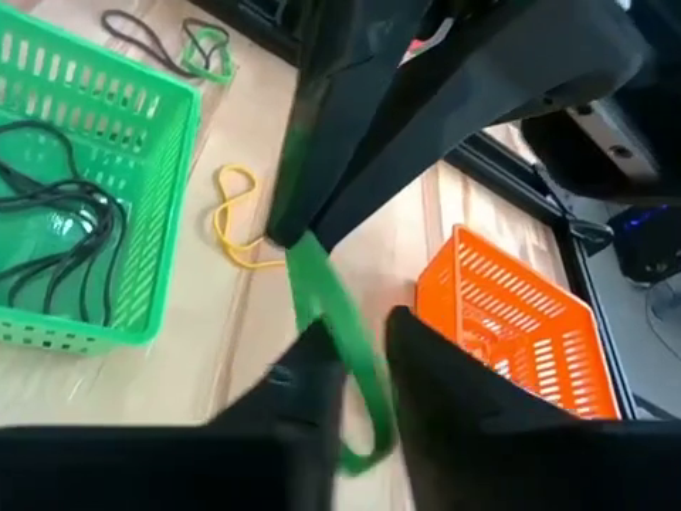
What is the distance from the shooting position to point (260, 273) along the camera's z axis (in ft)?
0.935

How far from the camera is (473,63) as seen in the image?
9.4 cm

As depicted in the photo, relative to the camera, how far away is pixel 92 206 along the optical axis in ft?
0.783

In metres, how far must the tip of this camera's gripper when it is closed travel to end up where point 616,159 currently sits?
0.093

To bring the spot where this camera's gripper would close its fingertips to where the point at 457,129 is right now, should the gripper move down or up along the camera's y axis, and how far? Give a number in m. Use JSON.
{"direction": "up", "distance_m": 0.044}

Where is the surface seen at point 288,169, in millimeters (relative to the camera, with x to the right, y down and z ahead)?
(-11, -18, 98)

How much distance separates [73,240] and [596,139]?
0.228m

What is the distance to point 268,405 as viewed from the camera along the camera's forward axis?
0.062 meters

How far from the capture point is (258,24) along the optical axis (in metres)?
0.399

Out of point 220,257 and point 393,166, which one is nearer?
point 393,166

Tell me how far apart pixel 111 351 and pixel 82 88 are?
0.456 feet

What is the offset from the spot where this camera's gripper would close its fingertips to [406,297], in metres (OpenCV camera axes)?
(0.042, 0.014, 0.239)

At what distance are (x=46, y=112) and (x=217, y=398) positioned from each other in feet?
0.589

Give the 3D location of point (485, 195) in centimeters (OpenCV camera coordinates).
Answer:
(15.8, -6.6, 50.8)

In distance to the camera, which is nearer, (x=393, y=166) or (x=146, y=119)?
(x=393, y=166)

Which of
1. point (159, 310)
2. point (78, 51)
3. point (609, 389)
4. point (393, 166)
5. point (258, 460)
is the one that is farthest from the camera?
point (609, 389)

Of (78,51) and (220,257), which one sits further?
(220,257)

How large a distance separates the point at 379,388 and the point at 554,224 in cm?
53.1

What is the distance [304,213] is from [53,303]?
17.0cm

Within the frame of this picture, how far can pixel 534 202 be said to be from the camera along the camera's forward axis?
1.752ft

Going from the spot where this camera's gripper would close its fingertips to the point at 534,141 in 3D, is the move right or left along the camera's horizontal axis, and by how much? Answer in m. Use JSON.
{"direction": "right", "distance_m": 0.057}

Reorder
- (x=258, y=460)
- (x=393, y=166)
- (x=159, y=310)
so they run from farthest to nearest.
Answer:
1. (x=159, y=310)
2. (x=393, y=166)
3. (x=258, y=460)

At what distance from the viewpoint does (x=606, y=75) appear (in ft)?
0.324

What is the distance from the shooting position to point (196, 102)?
245 millimetres

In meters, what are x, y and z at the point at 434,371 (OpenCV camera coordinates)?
(0.015, 0.018, 0.074)

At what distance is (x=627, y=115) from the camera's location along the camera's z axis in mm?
128

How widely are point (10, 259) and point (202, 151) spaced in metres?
0.139
